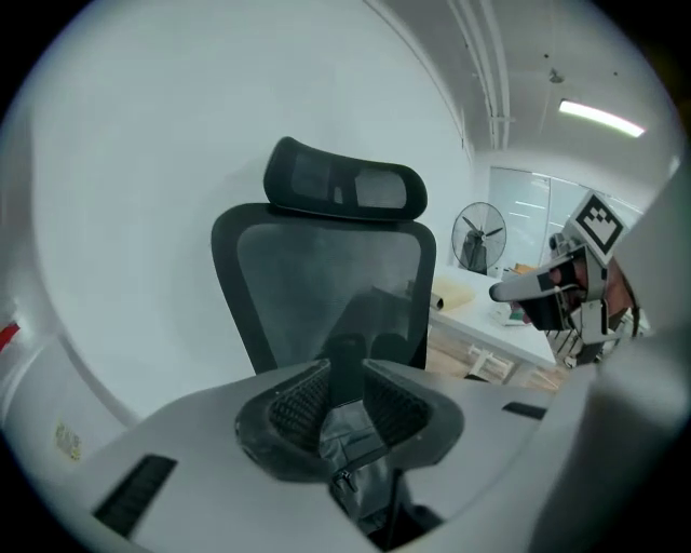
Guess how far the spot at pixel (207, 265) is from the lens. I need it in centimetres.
25.5

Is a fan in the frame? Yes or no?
yes

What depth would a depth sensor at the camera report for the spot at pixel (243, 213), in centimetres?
24.9

